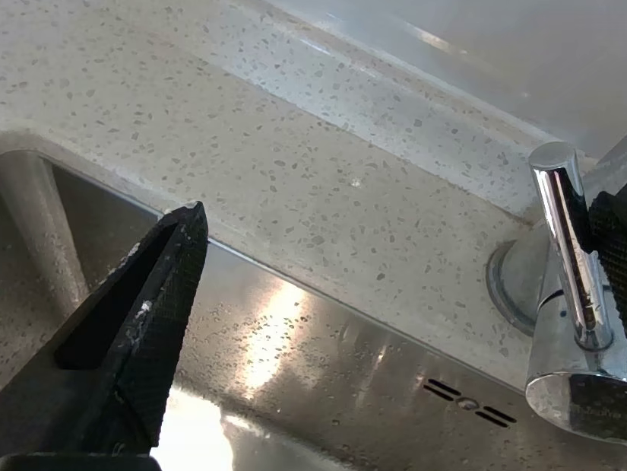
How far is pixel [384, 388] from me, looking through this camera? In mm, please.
266mm
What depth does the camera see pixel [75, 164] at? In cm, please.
23.6cm
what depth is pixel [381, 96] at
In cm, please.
25.2cm
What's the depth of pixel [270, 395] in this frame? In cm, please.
34.3cm
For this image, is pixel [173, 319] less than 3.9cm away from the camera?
no
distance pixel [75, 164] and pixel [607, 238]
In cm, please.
22.2cm
